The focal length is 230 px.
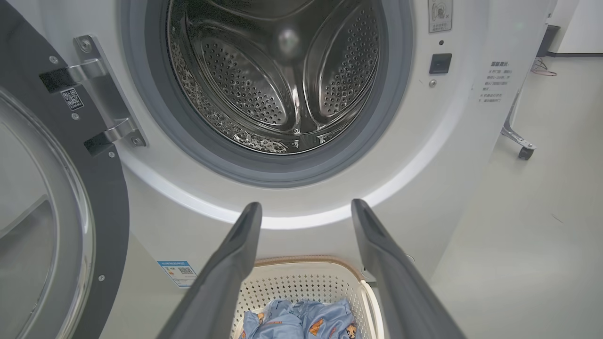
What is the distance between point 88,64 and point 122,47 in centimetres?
4.2

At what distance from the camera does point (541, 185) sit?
2.613 feet

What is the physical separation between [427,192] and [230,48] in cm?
54.1

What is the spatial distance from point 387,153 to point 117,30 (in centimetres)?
35.9

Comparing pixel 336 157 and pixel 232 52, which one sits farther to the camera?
pixel 232 52

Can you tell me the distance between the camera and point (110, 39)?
24.4cm

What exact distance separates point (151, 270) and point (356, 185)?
576 mm

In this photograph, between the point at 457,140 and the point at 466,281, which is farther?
the point at 466,281

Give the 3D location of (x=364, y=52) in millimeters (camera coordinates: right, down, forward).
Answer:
(152, -314, 558)

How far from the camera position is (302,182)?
36.5 centimetres

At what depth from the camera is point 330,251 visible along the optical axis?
0.444 meters

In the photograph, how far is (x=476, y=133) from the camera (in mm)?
299

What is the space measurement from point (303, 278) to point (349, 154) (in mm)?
284

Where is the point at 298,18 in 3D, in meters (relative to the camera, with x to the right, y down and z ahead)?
(-0.009, -0.363, 0.506)

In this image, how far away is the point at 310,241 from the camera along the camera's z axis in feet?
1.390

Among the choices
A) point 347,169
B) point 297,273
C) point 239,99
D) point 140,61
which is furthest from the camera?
point 239,99

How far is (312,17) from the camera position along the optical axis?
0.506 m

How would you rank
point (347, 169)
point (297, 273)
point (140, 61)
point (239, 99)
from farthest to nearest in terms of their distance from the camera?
1. point (239, 99)
2. point (297, 273)
3. point (347, 169)
4. point (140, 61)

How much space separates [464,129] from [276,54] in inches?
17.81

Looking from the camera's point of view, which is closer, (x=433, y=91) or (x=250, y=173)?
(x=433, y=91)

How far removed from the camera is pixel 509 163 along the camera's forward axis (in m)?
0.906

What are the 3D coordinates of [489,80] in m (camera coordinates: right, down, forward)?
(0.216, -0.117, 0.259)

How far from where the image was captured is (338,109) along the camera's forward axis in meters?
0.641
